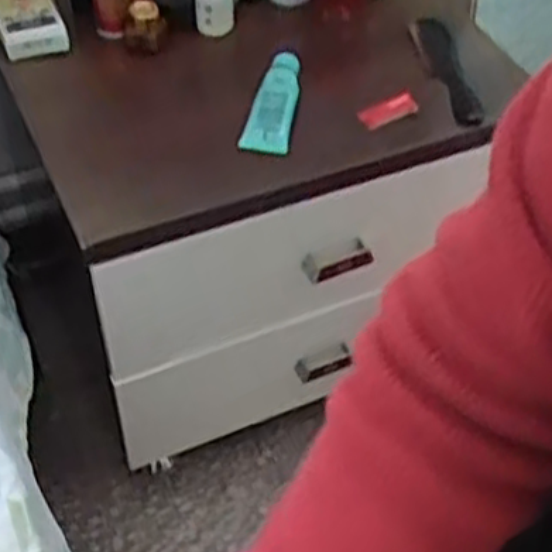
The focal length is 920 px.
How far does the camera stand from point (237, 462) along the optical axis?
117.2 centimetres

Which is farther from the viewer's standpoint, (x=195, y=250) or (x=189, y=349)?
(x=189, y=349)

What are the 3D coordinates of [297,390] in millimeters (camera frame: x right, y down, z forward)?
(25, 137, 1097)

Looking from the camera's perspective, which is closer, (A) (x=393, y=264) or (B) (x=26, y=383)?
(B) (x=26, y=383)

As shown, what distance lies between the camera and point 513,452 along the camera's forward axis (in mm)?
356

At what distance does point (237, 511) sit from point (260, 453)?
0.089 meters

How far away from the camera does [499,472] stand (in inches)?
13.99

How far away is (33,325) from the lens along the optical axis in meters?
1.210

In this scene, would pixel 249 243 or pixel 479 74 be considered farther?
pixel 479 74

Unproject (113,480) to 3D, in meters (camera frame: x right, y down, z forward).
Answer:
(-0.209, 0.264, 1.174)

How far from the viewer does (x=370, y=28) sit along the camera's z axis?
3.263ft

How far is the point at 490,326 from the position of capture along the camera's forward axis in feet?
1.067

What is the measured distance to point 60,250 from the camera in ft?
4.175

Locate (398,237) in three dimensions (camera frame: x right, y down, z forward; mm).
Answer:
(126, -39, 952)

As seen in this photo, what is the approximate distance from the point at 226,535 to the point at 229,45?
1.867 ft

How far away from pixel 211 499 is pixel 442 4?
2.152 ft

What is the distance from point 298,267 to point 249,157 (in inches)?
5.08

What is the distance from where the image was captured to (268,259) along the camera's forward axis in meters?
0.906

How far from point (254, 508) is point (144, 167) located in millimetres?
457

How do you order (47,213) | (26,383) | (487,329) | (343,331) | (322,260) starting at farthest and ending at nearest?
(47,213), (343,331), (322,260), (26,383), (487,329)

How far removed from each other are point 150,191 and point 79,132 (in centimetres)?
8.7

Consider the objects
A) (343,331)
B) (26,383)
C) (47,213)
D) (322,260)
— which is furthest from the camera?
(47,213)

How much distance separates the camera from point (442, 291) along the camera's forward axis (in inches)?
13.69
